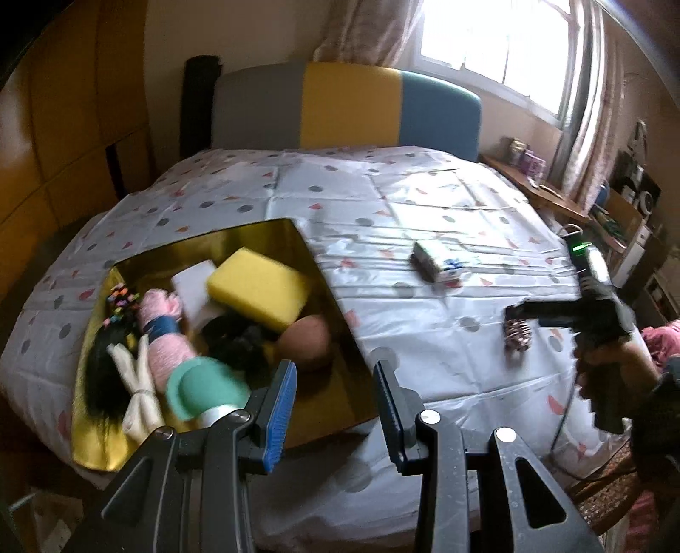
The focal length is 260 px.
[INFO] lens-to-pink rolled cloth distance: 21.1 centimeters.
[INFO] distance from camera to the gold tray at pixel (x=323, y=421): 20.8 centimeters.
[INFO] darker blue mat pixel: Not in frame.
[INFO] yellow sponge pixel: (x=259, y=289)
